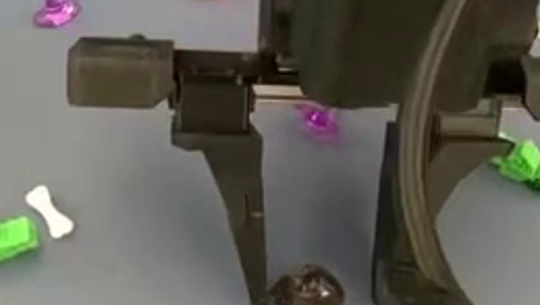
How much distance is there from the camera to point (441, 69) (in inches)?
5.31

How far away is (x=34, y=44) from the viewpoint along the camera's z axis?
1.077 feet

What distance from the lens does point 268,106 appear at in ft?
1.039

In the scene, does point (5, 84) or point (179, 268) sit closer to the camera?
point (179, 268)

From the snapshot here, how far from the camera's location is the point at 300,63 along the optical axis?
18.0cm

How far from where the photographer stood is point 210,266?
0.875 feet

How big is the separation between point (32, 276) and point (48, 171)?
50 millimetres

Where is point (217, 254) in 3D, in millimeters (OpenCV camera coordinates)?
(-22, 41, 270)

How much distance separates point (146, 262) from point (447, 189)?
119 millimetres

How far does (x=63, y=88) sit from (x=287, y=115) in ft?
0.346

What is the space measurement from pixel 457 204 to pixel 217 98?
0.427 ft

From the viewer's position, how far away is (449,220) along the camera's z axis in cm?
28.8

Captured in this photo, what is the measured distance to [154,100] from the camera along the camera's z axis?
0.210 m

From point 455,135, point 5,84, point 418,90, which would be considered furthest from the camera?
point 5,84

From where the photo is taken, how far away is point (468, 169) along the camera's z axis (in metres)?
0.233

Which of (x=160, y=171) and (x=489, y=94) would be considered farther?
(x=160, y=171)

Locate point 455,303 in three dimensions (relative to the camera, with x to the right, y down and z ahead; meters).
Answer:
(0.024, 0.020, 0.087)

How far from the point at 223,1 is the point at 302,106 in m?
0.082

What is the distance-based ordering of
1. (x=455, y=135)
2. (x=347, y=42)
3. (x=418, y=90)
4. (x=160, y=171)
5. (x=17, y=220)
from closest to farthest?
(x=418, y=90), (x=347, y=42), (x=455, y=135), (x=17, y=220), (x=160, y=171)

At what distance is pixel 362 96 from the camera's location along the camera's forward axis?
0.176 m

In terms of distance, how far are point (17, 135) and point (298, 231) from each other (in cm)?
13.1

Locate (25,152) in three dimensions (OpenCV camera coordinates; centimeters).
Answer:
(-10.7, 0.0, 29.2)

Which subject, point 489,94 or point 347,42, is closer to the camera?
point 347,42
